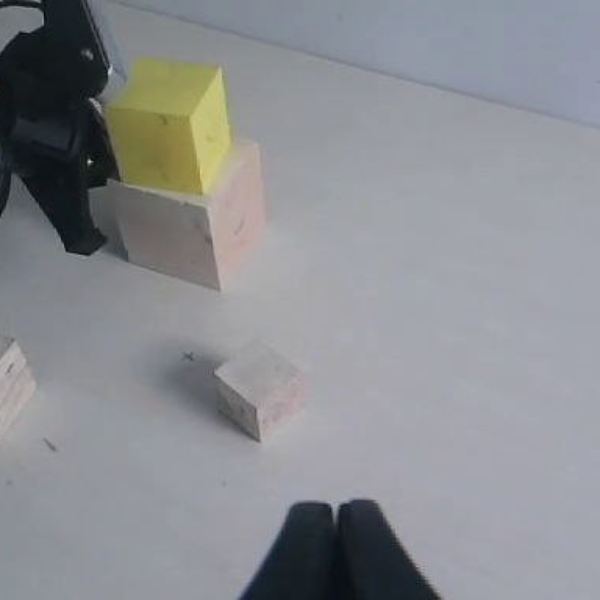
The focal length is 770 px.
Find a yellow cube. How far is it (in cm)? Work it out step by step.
Location: (166, 121)
Edge pixels: (105, 115), (232, 133)
Size in pixels = √((232 − 105)² + (133 − 115)²) = 128 px
True size ≈ 8.7 cm
Depth = focal length × true size / size in pixels = 770 × 8.7 / 128 = 52.3 cm
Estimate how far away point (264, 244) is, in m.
0.603
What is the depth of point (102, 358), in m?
0.533
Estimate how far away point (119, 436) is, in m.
0.492
